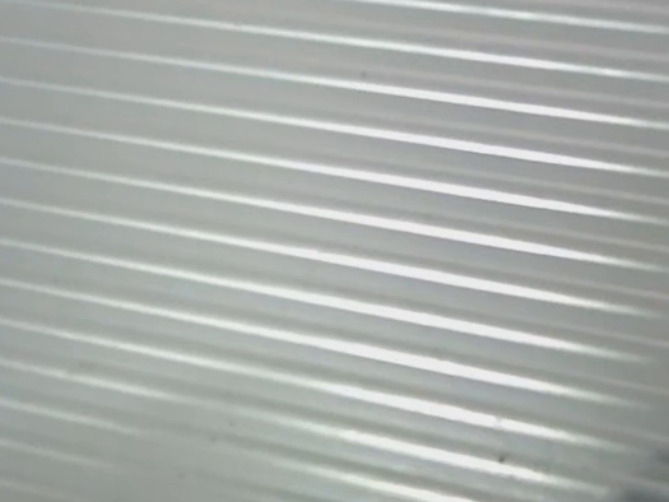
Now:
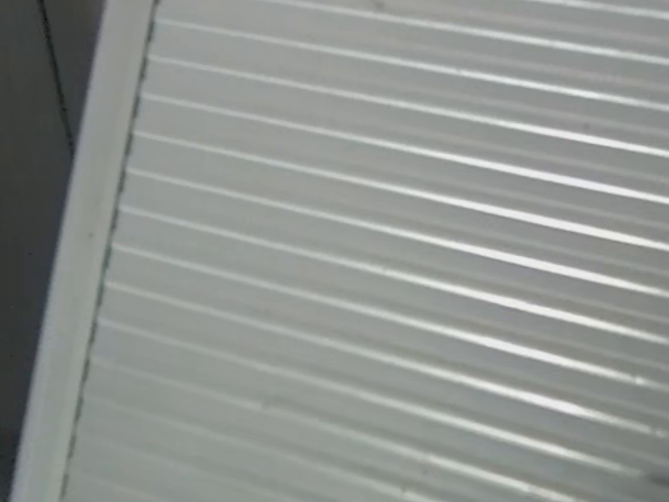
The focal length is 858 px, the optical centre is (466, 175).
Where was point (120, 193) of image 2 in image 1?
out of view
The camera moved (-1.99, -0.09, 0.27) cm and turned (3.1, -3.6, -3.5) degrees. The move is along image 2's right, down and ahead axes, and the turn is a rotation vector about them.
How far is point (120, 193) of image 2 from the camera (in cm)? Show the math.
In image 1: out of view, so can't triangulate
Estimated depth ≈ 11.2 cm
